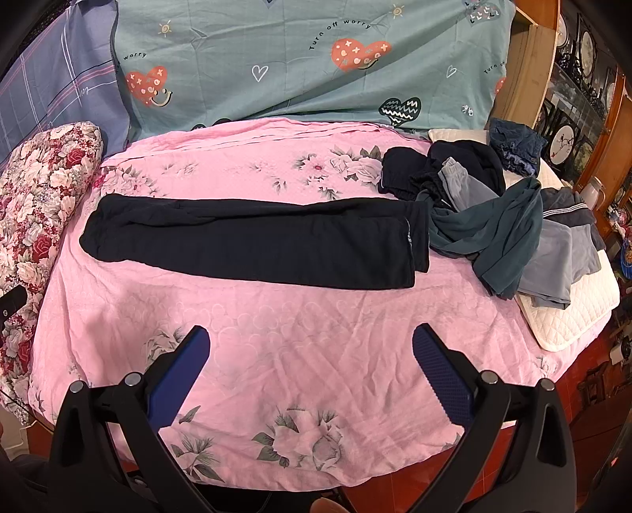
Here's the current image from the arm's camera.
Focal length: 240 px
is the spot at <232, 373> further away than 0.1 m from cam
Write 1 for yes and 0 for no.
1
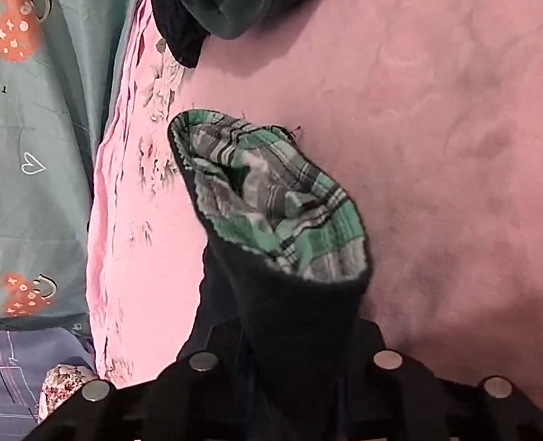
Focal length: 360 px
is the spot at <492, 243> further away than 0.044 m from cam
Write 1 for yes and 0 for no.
1
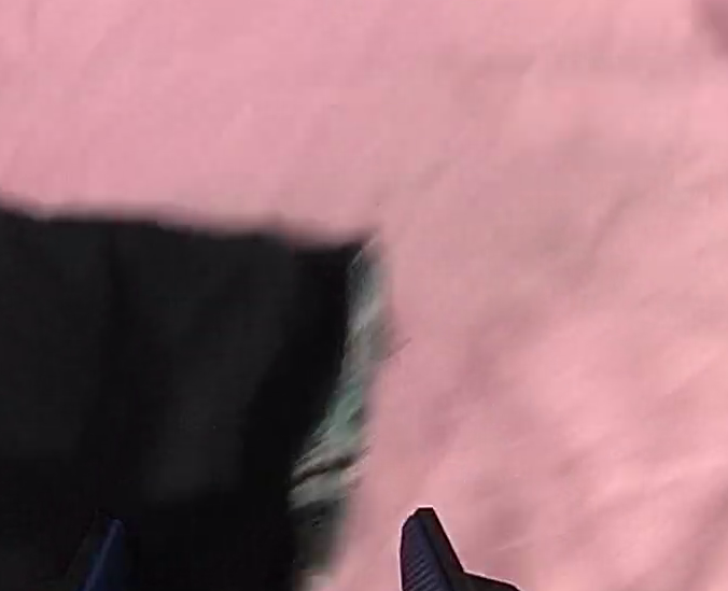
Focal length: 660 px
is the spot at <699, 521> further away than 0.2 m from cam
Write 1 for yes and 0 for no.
0
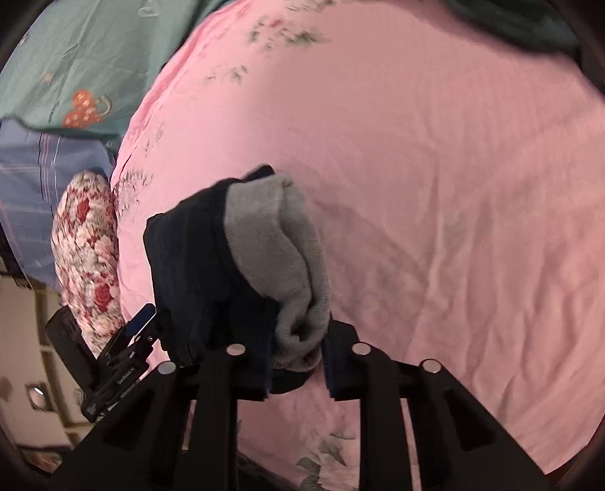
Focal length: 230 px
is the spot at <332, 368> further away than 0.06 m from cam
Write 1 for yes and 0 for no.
1
